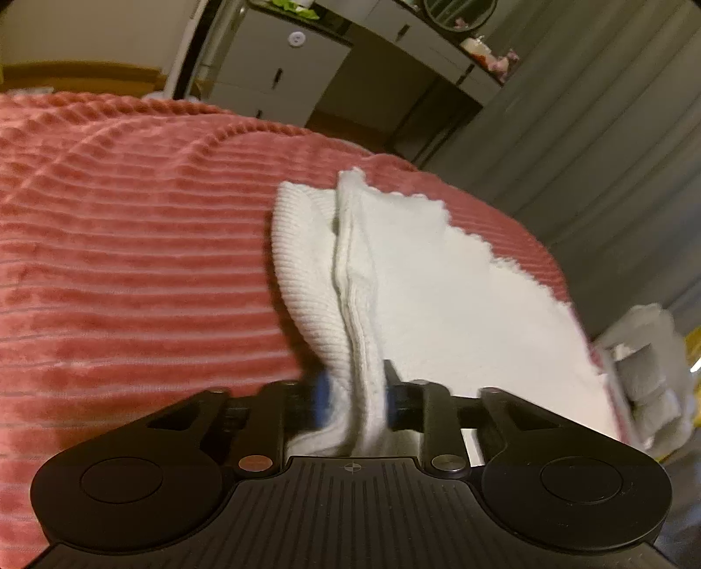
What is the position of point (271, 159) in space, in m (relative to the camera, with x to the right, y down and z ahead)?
(-0.064, -0.104, 0.242)

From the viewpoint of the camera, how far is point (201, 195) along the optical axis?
0.610 ft

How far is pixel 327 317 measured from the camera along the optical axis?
0.146 metres

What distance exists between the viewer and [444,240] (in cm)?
27.6

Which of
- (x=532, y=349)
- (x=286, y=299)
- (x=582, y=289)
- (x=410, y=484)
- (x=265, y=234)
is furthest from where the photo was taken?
(x=582, y=289)

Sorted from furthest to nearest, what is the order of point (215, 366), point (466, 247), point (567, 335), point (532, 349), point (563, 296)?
point (563, 296)
point (567, 335)
point (466, 247)
point (532, 349)
point (215, 366)

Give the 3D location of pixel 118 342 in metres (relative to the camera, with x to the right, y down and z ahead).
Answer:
(-0.098, 0.022, 0.112)

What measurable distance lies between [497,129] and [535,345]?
134.2 cm

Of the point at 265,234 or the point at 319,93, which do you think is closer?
the point at 265,234

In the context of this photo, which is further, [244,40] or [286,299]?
[244,40]

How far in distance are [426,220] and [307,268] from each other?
5.79 inches

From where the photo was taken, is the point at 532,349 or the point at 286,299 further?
the point at 532,349

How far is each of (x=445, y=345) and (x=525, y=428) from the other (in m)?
0.121

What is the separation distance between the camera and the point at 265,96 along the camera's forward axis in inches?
37.77

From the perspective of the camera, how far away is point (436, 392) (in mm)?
95

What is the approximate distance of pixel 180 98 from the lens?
3.179 ft

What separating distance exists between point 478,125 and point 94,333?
5.290 ft

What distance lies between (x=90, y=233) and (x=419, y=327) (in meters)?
0.193

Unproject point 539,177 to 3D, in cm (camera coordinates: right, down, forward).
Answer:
(75.9, -45.3, 110.9)

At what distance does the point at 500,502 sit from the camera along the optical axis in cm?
4.7

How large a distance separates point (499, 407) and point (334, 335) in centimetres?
7.8

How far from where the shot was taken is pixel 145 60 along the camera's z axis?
0.910m

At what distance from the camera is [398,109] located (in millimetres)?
1568
